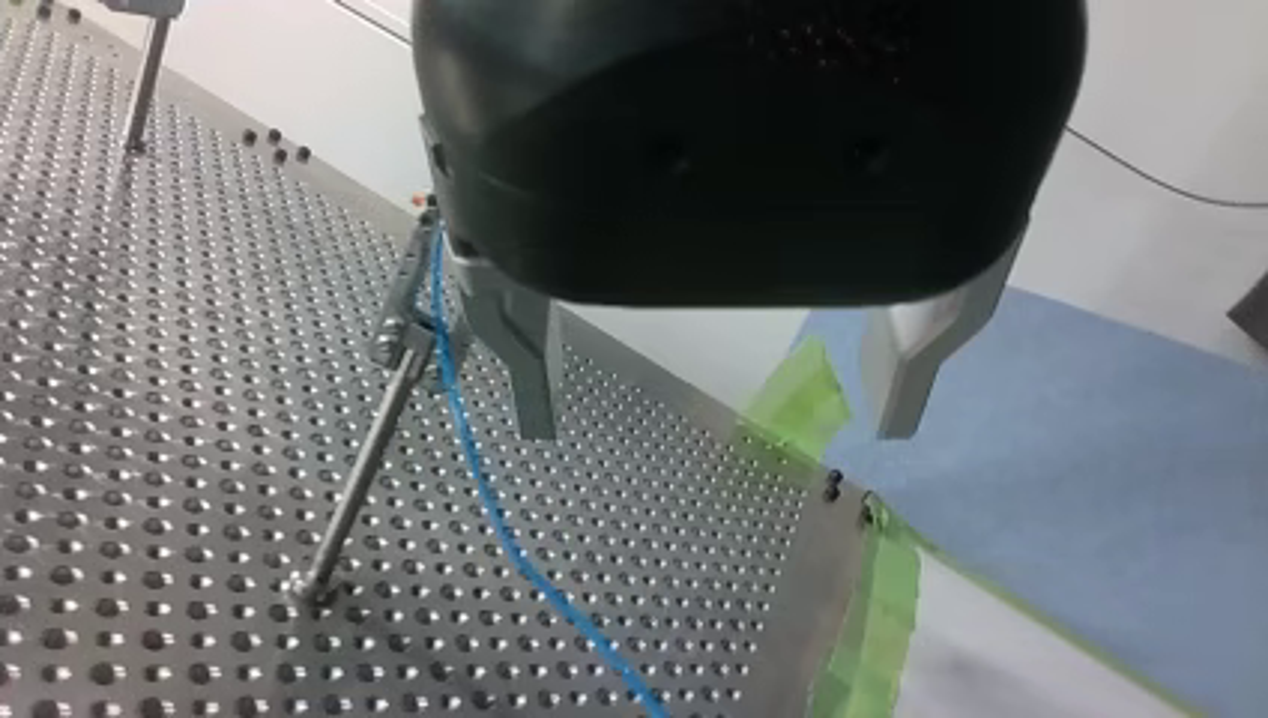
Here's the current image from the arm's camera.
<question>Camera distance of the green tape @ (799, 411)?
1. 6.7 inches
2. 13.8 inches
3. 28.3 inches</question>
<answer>3.</answer>
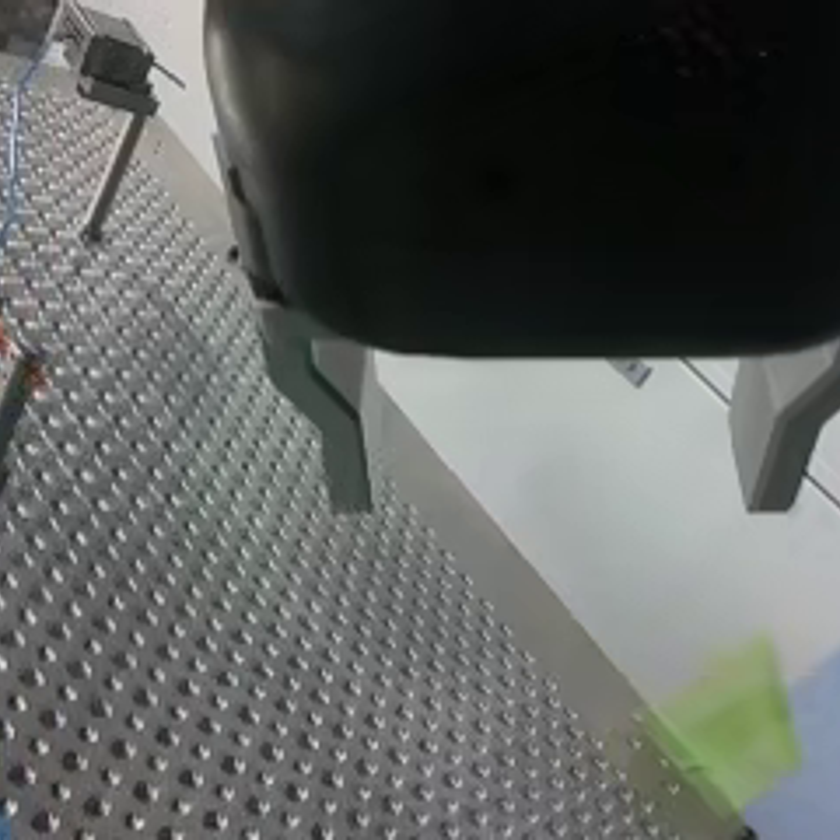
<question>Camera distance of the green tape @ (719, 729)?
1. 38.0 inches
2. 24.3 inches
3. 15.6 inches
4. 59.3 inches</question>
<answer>2.</answer>
